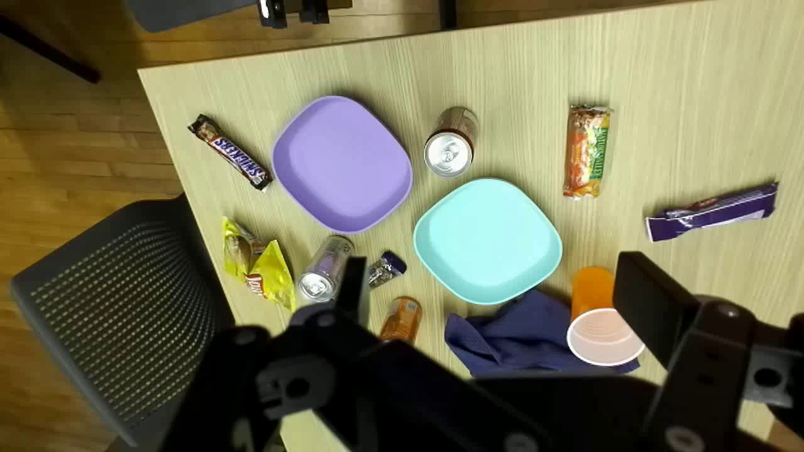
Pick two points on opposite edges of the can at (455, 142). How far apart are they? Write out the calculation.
Physical span ≈ 5.0 cm
Opposite edges: (433, 132), (474, 152)
Apparent span = sqrt((474 - 433)^2 + (152 - 132)^2) = 46 px
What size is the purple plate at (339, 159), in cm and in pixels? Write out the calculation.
Physical span ≈ 18.6 cm
Opposite edges: (294, 118), (389, 213)
Apparent span = sqrt((389 - 294)^2 + (213 - 118)^2) = 134 px
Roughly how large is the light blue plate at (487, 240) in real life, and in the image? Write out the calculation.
Physical span ≈ 18.4 cm
Opposite edges: (446, 195), (527, 289)
Apparent span = sqrt((527 - 446)^2 + (289 - 195)^2) = 124 px
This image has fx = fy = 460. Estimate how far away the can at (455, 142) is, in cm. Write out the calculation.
Depth = focal length * physical span / apparent span = 460 * 5.0 / 46 = 50.0 cm
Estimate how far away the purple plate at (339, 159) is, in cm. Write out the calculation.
Depth = focal length * physical span / apparent span = 460 * 18.6 / 134 = 63.9 cm
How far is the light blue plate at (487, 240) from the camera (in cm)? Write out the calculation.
Depth = focal length * physical span / apparent span = 460 * 18.4 / 124 = 68.3 cm
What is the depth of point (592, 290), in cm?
61.1
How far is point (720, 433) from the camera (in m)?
0.069
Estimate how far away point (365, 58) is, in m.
0.587
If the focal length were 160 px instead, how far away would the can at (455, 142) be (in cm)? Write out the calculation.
Depth = focal length * physical span / apparent span = 160 * 5.0 / 46 = 17.4 cm
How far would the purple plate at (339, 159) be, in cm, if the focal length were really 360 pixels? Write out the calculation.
Depth = focal length * physical span / apparent span = 360 * 18.6 / 134 = 50.0 cm
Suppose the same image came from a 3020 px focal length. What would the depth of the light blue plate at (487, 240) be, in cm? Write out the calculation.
Depth = focal length * physical span / apparent span = 3020 * 18.4 / 124 = 448.1 cm
